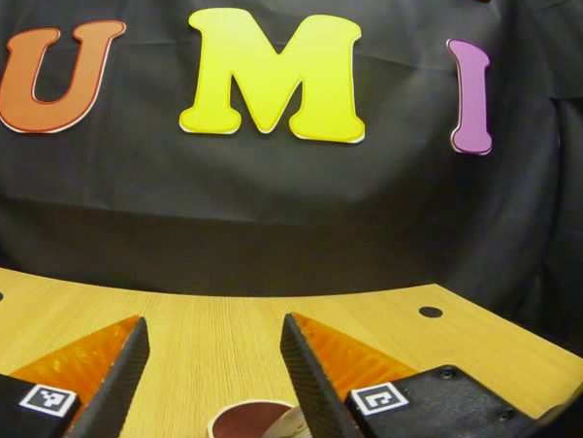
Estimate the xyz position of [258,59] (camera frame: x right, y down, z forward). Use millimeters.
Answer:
(-45, -320, 484)

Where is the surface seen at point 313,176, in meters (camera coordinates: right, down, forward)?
(0.040, -0.082, 0.527)

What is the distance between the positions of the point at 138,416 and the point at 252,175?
42.4 cm

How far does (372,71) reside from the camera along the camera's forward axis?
1.735ft

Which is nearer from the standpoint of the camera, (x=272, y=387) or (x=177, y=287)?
(x=272, y=387)

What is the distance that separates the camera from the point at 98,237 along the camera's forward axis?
0.457 metres

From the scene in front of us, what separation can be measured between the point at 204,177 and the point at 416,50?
538mm

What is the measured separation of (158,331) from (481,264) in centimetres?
71.4

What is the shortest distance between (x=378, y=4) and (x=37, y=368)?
2.623 ft

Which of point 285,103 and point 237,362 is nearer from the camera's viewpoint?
point 237,362

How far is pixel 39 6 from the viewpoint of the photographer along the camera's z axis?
0.349 m

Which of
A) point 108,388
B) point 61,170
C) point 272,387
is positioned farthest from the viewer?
point 61,170

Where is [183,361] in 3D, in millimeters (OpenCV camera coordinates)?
(-116, 195, 316)

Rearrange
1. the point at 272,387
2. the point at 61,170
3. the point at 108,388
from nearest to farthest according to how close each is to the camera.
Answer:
the point at 108,388 → the point at 272,387 → the point at 61,170

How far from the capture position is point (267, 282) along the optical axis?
539mm

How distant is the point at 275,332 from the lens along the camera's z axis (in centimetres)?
42.3

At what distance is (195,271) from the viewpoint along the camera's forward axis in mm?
505

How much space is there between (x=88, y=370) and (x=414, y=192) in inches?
23.89

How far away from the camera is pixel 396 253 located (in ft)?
1.971

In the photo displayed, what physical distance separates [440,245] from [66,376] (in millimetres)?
690

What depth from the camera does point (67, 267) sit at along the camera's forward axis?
45.1 centimetres

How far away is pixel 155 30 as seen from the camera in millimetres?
438

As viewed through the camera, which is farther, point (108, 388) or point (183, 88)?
point (183, 88)
